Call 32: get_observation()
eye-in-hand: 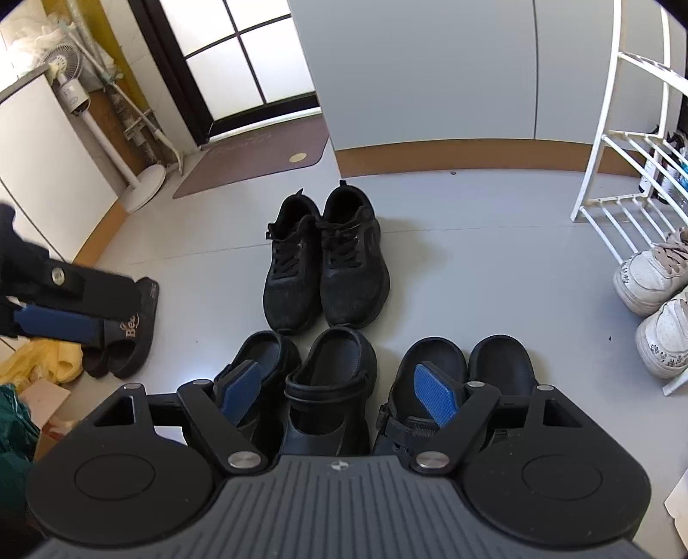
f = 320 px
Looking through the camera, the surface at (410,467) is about 55 millimeters away.
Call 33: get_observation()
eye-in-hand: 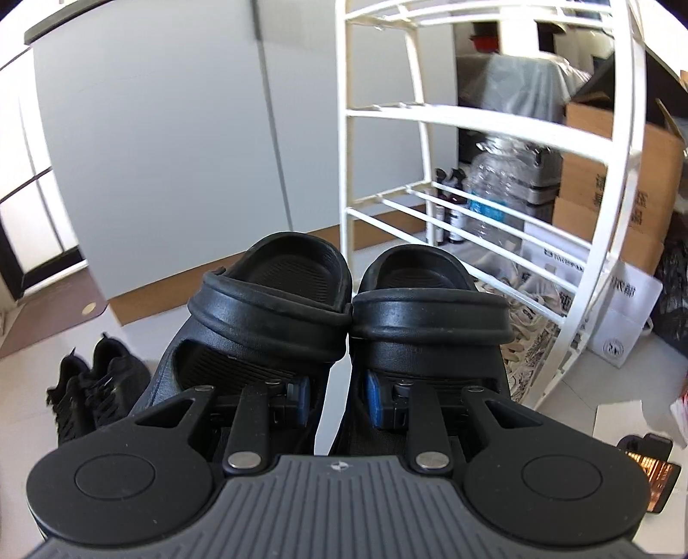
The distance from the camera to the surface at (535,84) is 576 millimeters.
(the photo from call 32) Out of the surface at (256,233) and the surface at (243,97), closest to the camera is the surface at (256,233).
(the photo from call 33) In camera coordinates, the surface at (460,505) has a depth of 43 millimeters.
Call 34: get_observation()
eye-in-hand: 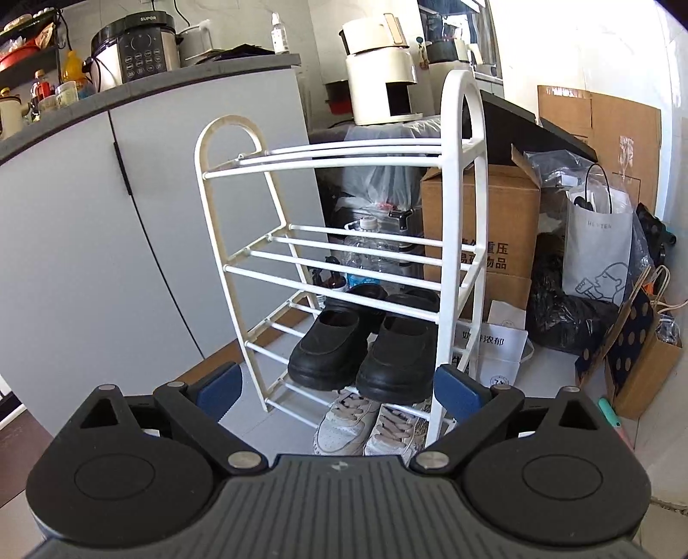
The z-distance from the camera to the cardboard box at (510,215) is 607 millimeters.
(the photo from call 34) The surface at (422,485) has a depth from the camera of 50 millimeters.
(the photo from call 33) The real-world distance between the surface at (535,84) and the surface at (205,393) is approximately 921 millimeters.
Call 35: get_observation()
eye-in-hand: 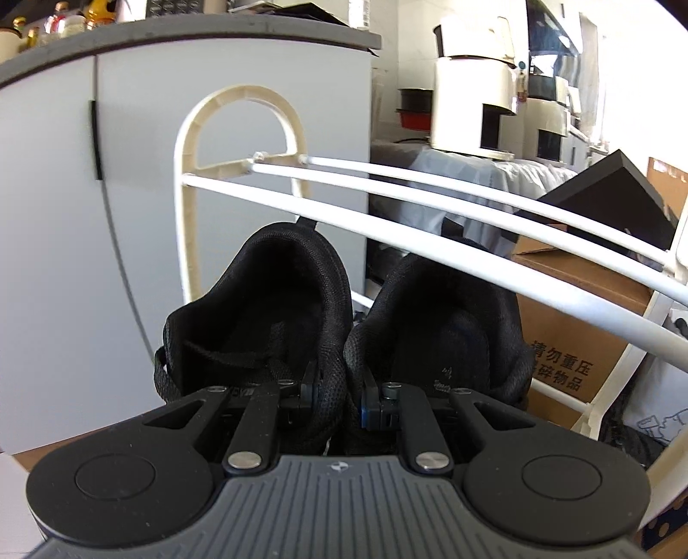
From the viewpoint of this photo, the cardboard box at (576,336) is 415 millimeters away.
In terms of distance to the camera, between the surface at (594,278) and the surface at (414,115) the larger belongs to the surface at (414,115).
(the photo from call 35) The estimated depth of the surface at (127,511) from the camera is 35 millimeters.
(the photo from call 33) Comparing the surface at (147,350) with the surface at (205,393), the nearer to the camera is the surface at (205,393).
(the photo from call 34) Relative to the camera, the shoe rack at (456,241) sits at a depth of 287 millimeters.
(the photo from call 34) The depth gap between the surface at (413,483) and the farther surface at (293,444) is 584 millimeters.
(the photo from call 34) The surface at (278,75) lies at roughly 668 millimeters from the camera.
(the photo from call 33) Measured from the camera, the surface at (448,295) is 106 millimeters away.
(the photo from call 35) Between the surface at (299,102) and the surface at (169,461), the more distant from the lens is the surface at (299,102).
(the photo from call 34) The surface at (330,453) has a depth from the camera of 512 millimeters.
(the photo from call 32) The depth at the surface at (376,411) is 422 millimeters.
